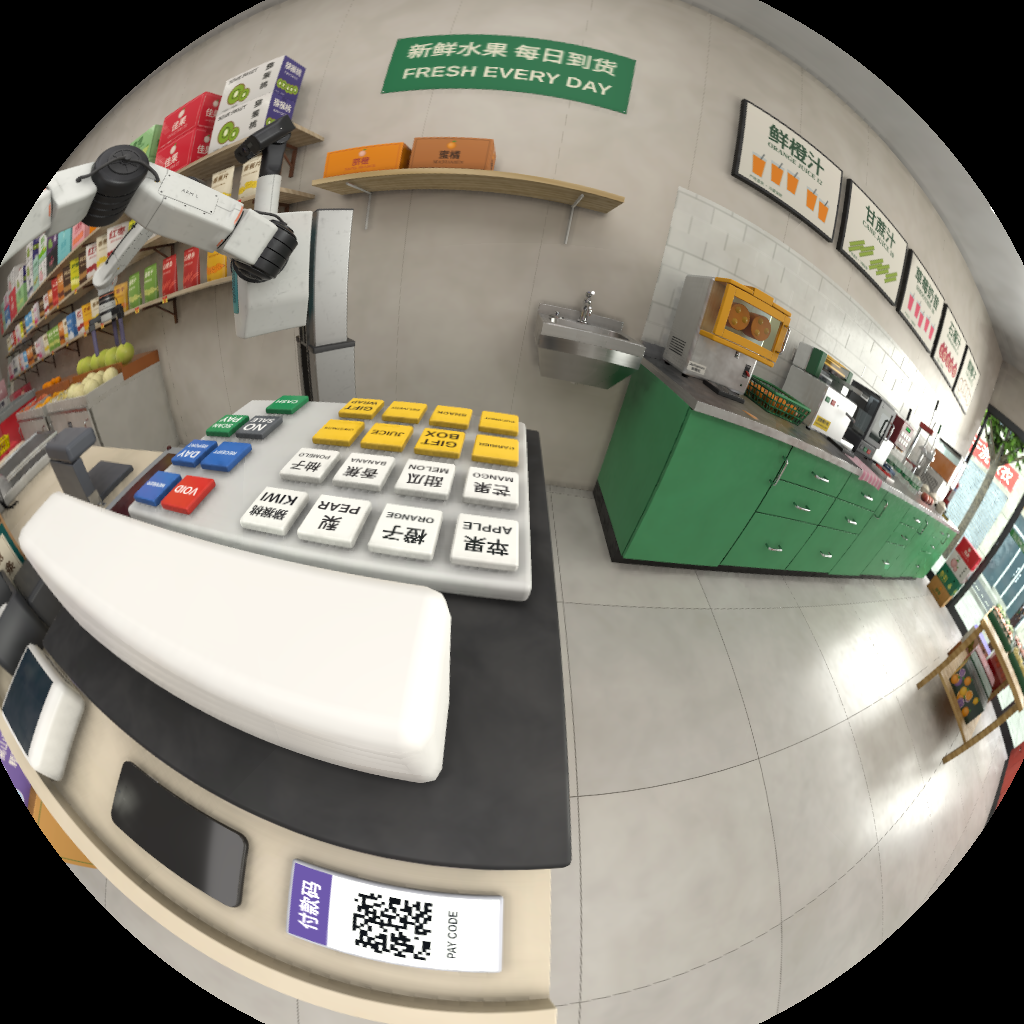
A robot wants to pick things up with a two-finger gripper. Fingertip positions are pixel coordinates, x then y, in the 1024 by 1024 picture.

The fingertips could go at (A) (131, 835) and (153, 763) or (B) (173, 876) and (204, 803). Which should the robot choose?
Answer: B

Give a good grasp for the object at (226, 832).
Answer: [[167, 873], [184, 788]]

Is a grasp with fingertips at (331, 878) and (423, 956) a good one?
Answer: No

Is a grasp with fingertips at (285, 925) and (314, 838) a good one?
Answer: No

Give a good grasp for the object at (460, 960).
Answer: [[388, 969], [393, 873]]

